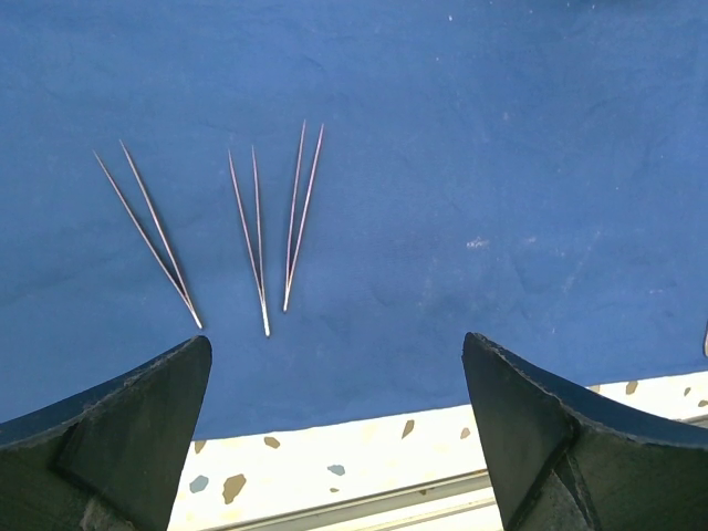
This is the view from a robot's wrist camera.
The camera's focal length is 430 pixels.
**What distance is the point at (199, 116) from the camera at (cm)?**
28 cm.

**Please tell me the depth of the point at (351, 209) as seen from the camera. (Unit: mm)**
308 mm.

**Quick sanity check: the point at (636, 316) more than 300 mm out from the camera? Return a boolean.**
True

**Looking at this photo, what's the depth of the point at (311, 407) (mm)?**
325 mm.

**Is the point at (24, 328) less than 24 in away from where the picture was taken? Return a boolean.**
True

